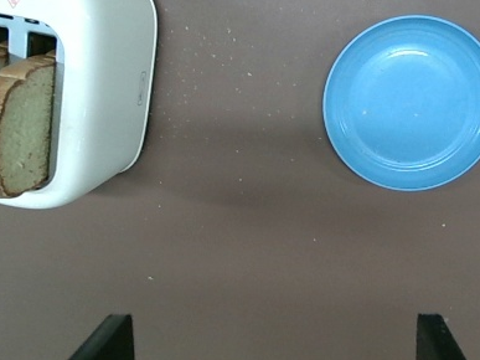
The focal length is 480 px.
If a perception system reported the white toaster's side relative to the gripper in the camera view with left and right swapped by a bug, which side would it report, right or left? Right
Measured horizontally, which side edge of the photo is a longer distance from the white toaster: right or left? Right
